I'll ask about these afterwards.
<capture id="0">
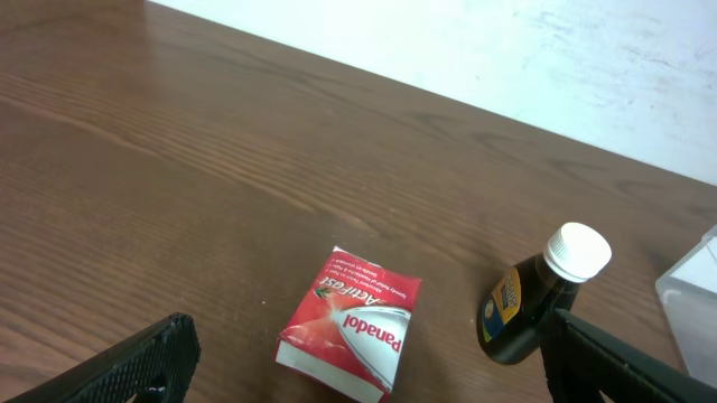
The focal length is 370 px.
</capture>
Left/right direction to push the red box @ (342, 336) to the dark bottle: right.
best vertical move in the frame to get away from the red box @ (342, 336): up
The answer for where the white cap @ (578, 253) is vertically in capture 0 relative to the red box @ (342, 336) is up.
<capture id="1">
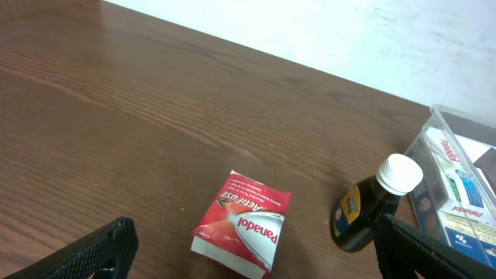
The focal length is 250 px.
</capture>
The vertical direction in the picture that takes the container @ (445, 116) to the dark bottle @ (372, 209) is down.
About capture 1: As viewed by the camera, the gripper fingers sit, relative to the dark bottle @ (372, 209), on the left.
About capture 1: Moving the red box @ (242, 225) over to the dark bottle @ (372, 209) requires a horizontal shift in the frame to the right.
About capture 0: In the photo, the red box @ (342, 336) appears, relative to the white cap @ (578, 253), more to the left.
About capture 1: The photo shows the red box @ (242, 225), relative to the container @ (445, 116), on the left.
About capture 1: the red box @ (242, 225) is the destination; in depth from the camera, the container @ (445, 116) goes closer
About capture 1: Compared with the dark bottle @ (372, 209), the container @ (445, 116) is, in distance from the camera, farther.
